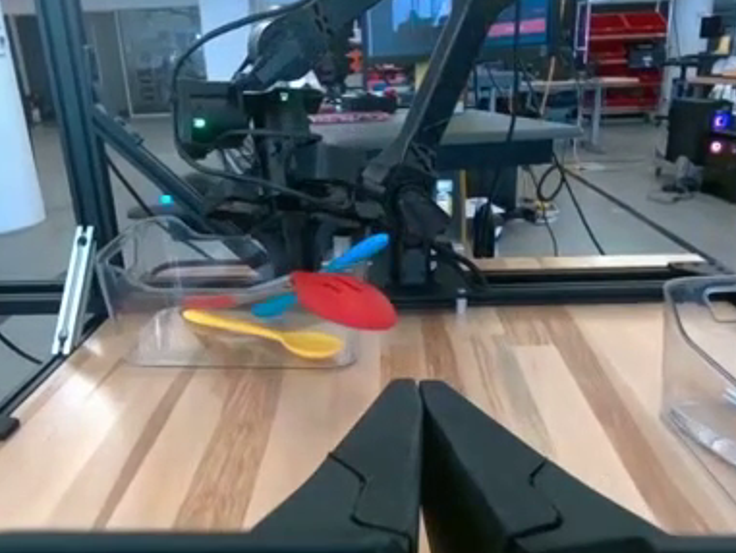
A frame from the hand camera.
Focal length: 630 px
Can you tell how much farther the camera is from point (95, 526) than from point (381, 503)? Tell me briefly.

Approximately 33.7 centimeters.

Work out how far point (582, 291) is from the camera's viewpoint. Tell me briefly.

About 73.5 centimeters from the camera.

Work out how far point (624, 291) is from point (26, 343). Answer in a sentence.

I'd say 69.1 centimeters.

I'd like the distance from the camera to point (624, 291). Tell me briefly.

Approximately 73.4 centimeters.

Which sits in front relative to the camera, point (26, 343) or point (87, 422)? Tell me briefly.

Point (87, 422).

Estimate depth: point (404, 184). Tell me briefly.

Looks like 67.4 centimeters.

